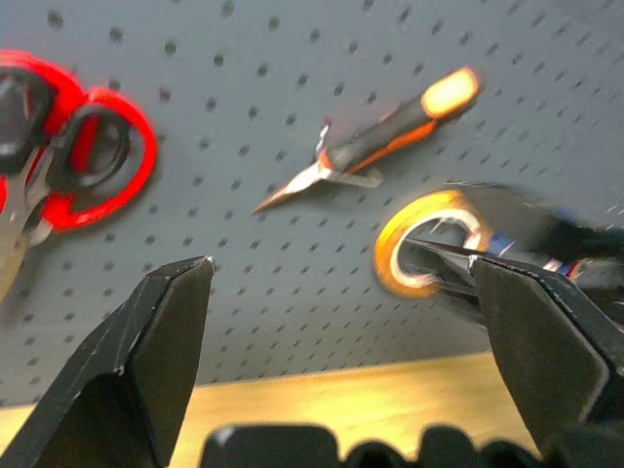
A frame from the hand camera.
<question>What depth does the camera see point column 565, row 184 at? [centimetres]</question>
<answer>Roughly 35.0 centimetres</answer>
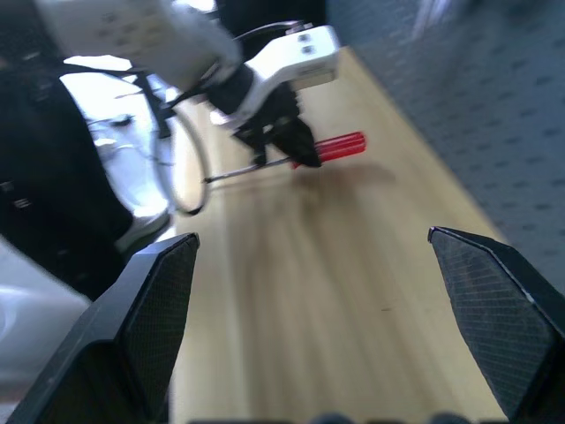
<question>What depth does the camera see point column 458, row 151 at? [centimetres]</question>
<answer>Roughly 37.5 centimetres</answer>
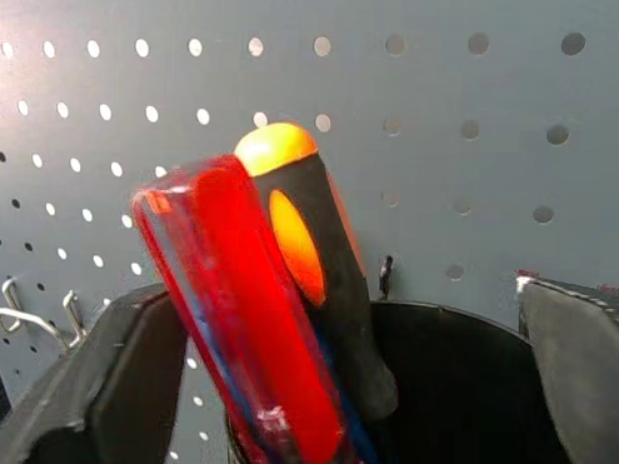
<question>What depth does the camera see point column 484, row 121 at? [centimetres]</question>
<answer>Roughly 16.3 centimetres</answer>
